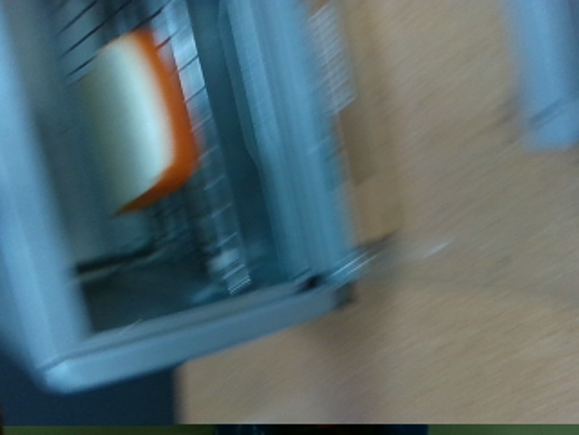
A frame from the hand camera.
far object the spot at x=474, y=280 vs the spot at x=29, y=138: The spot at x=474, y=280
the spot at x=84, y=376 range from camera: 0.295 meters
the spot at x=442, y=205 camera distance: 0.366 meters
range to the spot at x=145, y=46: 0.327 meters
